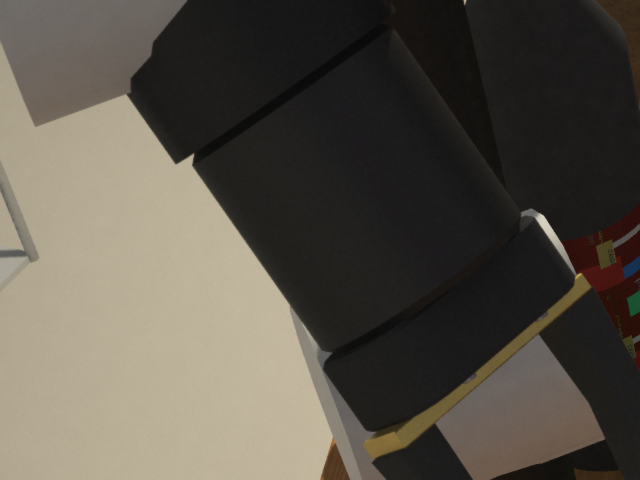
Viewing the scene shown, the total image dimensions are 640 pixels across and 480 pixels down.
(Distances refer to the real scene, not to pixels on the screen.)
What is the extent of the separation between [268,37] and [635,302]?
51.6 centimetres

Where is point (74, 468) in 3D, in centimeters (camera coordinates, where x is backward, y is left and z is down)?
(-240.3, 25.0, 23.3)

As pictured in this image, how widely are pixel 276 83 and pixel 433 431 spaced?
11.4 cm

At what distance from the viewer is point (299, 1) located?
68.1 cm

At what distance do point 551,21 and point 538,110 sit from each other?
0.041 m

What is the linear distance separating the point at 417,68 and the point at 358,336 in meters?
0.083

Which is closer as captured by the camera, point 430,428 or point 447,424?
point 430,428

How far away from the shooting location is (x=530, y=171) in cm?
110.0

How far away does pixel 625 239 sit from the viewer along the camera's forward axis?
1.133m

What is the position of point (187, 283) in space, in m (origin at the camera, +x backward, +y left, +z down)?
(-2.598, 0.146, 0.048)

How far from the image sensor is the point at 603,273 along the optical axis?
3.733 ft

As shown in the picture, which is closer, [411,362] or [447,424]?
[411,362]

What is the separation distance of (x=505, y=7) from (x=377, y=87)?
0.392 m

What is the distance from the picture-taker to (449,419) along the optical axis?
98.7 centimetres

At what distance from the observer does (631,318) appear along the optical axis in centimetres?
116.0

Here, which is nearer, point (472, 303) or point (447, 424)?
point (472, 303)

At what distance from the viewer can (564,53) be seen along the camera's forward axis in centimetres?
107.4

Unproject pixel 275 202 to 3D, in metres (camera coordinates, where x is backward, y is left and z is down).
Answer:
(-0.691, 0.013, -0.011)

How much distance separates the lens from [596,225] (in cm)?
112.1

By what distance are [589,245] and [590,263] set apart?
0.011 meters

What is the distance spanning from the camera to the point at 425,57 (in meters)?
0.889
